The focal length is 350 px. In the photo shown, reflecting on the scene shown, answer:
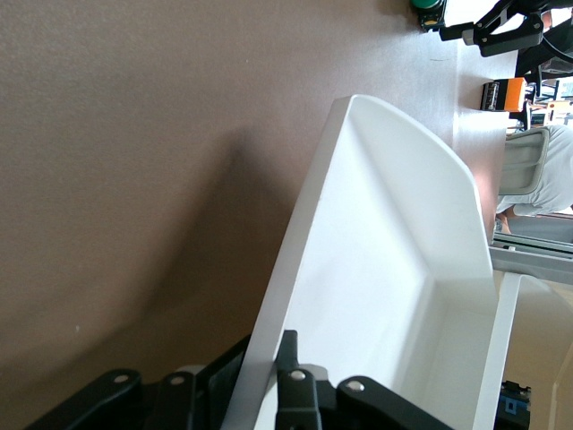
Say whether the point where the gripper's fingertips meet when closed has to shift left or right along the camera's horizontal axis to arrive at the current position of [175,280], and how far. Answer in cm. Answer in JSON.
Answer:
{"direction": "left", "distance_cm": 5.5}

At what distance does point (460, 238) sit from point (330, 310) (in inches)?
5.37

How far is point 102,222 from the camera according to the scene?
162mm

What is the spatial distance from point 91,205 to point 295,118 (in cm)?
15.8

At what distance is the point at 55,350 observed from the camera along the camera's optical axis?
0.154 m

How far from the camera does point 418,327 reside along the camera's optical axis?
1.036ft

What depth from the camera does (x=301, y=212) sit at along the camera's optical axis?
0.496 ft

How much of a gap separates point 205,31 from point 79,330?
0.544 ft

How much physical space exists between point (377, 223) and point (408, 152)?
0.059 metres

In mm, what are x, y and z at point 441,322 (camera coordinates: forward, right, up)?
(333, 147, -100)

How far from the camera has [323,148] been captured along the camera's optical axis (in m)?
0.173

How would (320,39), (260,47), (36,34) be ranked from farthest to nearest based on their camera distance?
(320,39)
(260,47)
(36,34)

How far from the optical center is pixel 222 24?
198 mm

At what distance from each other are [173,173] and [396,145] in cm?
13.9

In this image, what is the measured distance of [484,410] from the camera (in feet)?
0.793

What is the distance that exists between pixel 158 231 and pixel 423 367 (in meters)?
0.257

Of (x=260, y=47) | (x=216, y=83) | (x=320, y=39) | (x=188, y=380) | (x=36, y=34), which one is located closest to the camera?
(x=188, y=380)

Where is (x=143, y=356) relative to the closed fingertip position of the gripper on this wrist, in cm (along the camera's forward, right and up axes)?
(2.6, -7.0, -1.4)

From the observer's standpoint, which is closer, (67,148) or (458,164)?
(67,148)

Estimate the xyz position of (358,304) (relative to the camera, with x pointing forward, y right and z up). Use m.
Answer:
(0.252, 0.050, -0.062)

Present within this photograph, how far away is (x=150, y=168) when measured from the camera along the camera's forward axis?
177 mm

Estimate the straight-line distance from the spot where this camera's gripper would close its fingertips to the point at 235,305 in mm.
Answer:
82

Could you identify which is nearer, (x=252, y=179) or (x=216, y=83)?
(x=216, y=83)

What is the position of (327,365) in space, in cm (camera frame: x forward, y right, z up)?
(22.6, 2.5, -9.6)

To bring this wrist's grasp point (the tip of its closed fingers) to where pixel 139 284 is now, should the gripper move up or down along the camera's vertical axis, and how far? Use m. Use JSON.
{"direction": "up", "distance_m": 0.028}

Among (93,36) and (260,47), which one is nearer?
(93,36)

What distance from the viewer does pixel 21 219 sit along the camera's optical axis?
13.6 centimetres
